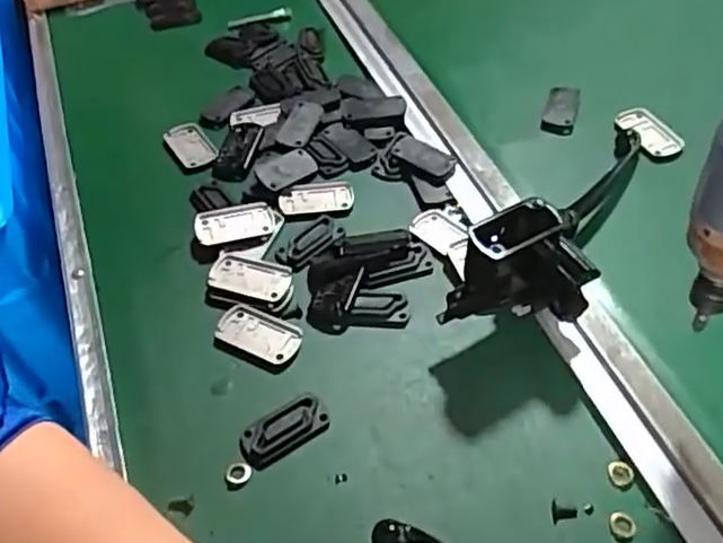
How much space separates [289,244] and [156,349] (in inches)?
4.31

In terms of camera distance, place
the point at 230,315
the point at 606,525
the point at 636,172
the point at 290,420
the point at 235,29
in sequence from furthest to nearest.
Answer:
1. the point at 235,29
2. the point at 636,172
3. the point at 230,315
4. the point at 290,420
5. the point at 606,525

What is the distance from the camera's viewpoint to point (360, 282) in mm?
447

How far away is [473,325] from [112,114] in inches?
20.49

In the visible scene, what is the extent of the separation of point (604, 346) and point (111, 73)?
57.4 centimetres

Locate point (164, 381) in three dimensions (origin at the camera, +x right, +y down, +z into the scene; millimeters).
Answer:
(-117, 65, 421)

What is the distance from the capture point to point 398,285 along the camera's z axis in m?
0.452

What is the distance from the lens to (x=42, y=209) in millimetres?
587

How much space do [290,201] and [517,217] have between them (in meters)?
0.179

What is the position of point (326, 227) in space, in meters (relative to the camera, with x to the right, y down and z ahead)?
(-0.024, -0.030, 0.486)

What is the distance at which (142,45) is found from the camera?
0.706 metres

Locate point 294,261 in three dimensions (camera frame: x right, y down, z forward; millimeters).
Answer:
(-44, -7, 468)

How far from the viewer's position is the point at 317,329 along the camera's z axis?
43.5cm

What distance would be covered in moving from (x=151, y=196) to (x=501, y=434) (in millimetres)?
559

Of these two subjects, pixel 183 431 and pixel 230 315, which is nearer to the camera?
pixel 183 431

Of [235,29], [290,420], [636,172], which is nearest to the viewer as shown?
[290,420]

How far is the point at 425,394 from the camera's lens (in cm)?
40.6

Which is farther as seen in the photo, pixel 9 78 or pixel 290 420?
pixel 9 78

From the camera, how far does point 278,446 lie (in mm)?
382

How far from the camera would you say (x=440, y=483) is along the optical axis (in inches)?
14.76

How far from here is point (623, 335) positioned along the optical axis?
414mm

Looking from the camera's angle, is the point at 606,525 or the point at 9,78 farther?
the point at 9,78

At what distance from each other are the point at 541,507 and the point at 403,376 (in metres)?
0.105
